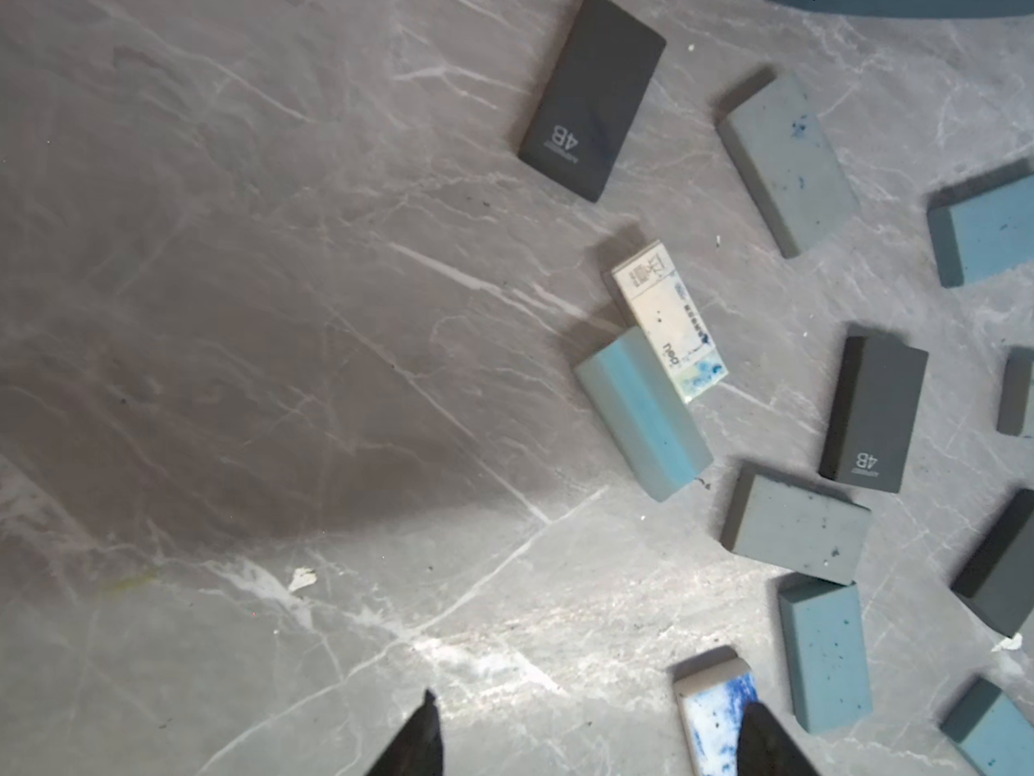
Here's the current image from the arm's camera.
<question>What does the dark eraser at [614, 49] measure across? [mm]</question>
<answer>24 millimeters</answer>
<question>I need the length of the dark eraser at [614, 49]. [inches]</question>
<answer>1.8 inches</answer>
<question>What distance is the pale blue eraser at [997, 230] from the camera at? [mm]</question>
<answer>179 millimeters</answer>
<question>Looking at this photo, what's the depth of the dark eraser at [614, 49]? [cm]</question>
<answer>15.0 centimeters</answer>
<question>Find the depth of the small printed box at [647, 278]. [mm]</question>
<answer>155 millimeters</answer>
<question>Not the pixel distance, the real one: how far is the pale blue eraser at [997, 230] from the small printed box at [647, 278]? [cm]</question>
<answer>12.0 centimeters</answer>
